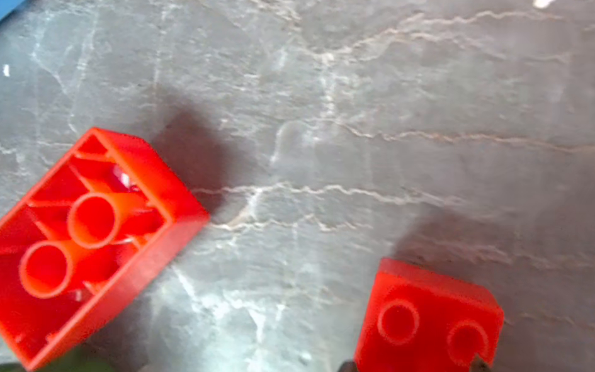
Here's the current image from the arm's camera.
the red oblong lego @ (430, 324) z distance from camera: 9.1 centimetres
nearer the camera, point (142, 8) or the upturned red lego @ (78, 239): The upturned red lego @ (78, 239)
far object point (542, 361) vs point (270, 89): Point (270, 89)
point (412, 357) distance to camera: 9.2 centimetres
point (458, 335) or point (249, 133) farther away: Point (249, 133)
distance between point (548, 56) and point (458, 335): 8.1 centimetres
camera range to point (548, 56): 11.1 centimetres
